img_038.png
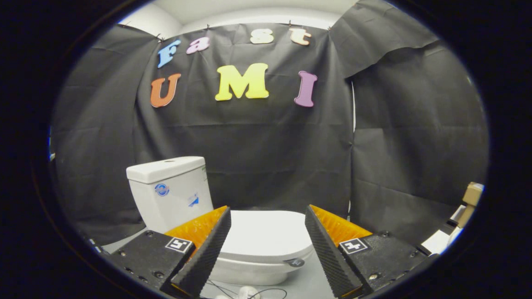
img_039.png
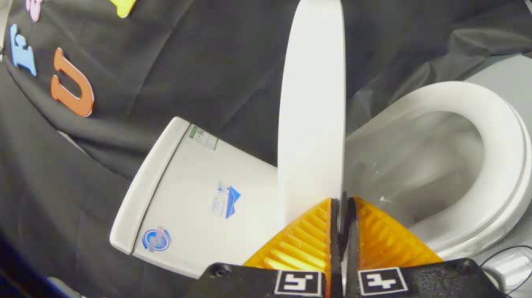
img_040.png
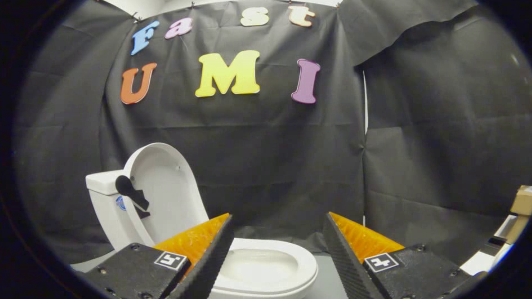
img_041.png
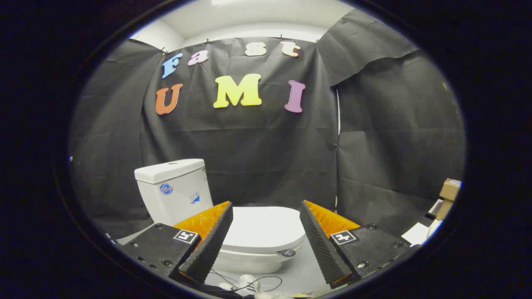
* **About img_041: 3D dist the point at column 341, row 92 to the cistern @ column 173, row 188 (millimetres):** 1232
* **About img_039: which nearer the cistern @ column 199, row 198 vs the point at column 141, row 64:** cistern @ column 199, row 198
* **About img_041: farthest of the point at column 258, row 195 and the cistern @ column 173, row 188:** point at column 258, row 195
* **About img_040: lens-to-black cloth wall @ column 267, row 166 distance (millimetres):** 1082
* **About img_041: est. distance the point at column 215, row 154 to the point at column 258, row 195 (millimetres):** 565
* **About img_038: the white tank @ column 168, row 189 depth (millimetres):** 369
